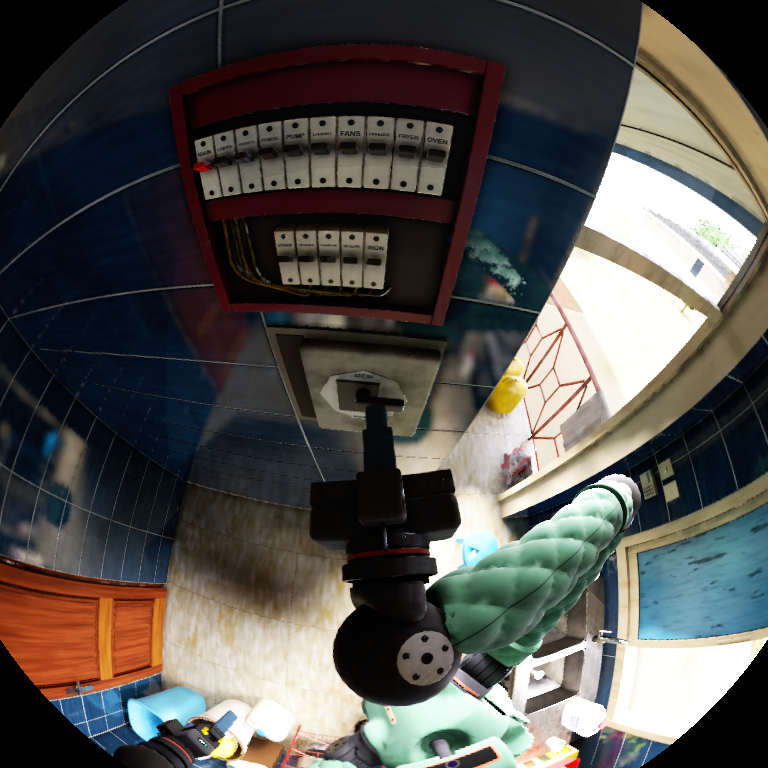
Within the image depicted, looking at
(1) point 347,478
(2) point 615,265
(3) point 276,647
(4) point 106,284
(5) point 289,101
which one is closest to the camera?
(5) point 289,101

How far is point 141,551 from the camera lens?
3.921 ft

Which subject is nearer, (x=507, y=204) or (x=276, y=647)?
(x=507, y=204)

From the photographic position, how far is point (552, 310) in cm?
424.0

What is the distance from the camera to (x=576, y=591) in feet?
1.126

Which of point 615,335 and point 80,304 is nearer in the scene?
point 80,304

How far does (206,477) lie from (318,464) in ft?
3.795

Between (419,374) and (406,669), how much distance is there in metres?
0.415

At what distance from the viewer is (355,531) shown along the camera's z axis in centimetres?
17.5

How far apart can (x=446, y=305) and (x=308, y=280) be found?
0.603 feet

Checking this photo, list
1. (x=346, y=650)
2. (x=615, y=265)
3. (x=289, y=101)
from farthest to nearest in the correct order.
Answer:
(x=615, y=265) → (x=289, y=101) → (x=346, y=650)

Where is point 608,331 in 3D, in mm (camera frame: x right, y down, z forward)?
(4420, -1034, 4158)

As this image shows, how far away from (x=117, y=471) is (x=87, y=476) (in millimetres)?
264

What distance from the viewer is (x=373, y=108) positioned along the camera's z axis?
17.5cm

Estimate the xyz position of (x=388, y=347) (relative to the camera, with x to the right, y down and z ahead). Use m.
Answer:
(0.007, -0.059, 0.444)

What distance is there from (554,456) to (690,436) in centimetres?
209.0

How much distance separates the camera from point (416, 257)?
320 mm

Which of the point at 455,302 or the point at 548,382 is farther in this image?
the point at 548,382

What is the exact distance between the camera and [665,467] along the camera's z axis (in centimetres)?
78.1

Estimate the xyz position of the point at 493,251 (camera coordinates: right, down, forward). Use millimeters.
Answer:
(138, -167, 304)

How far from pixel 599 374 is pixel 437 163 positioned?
4616 millimetres

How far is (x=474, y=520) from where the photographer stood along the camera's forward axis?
6.501 feet

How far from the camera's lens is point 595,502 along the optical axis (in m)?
0.252
